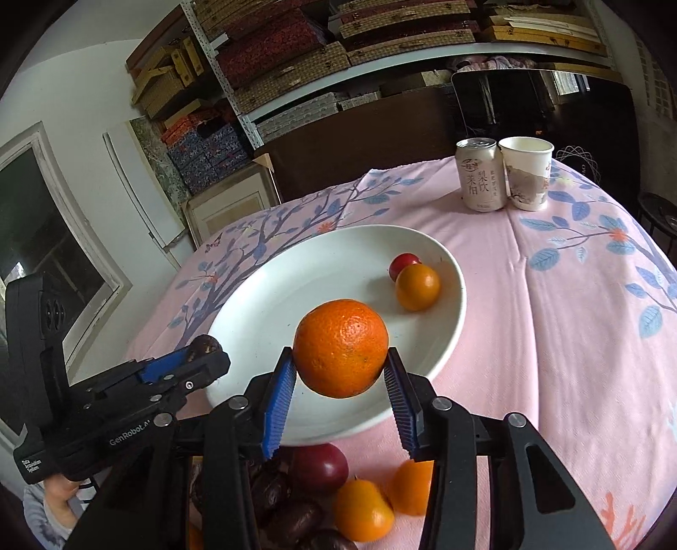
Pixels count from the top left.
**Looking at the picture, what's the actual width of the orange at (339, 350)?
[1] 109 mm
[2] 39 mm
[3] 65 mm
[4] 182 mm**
2

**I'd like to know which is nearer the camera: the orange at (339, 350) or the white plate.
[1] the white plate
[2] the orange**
2

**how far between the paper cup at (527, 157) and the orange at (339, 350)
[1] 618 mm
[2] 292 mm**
2

